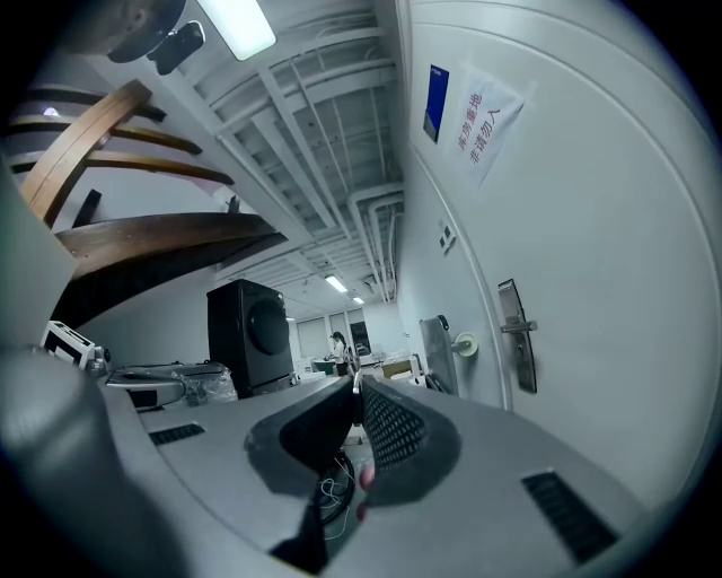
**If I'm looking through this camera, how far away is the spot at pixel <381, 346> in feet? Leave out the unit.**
14.3

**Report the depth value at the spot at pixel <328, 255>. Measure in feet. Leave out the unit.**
8.8

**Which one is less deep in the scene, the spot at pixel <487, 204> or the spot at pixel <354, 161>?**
spot at pixel <487, 204>

